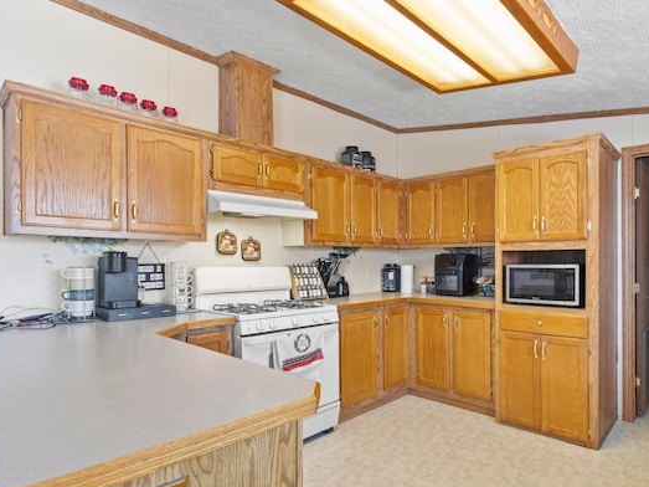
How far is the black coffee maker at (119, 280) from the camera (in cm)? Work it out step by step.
Endpoints: (116, 250), (116, 309)
Physical size ≈ 33.3 cm
Apparent size = 309 - 250 = 59 px
Focal length ≈ 420 px
Depth = focal length × physical size / apparent size = 420 × 33.3 / 59 = 237.1 cm
